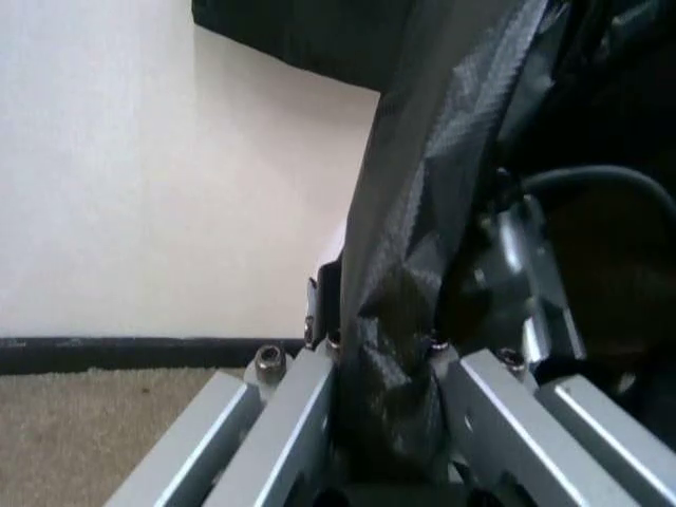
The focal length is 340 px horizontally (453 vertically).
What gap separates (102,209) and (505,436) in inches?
17.54

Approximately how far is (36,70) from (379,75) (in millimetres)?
321

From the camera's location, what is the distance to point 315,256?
1.689ft

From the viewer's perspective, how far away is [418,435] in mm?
85

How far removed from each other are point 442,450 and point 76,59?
0.389 metres

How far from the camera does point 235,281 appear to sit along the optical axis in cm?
50.1

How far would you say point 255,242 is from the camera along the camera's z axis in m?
0.475

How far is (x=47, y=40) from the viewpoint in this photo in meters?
0.300

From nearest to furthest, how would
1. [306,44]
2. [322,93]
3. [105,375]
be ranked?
[306,44] → [322,93] → [105,375]

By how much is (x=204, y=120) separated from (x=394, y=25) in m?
0.212

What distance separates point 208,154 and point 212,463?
36.4 cm

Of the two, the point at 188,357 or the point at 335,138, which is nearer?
the point at 335,138

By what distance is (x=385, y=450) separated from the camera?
0.085 meters

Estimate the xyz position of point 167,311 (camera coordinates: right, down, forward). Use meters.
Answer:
(-0.244, 0.059, 0.494)

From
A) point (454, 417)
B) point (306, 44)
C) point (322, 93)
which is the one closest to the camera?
point (454, 417)

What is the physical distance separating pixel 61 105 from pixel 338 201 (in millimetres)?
311

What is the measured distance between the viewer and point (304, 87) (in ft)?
1.264

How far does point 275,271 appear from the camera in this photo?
0.511 m

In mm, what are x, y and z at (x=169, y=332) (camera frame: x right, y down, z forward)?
(-252, 86, 517)

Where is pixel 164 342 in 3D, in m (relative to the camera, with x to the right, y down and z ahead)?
(-0.262, 0.099, 0.521)

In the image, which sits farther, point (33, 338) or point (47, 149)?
point (33, 338)

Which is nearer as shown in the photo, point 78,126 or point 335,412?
point 335,412

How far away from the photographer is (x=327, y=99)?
39.9 cm
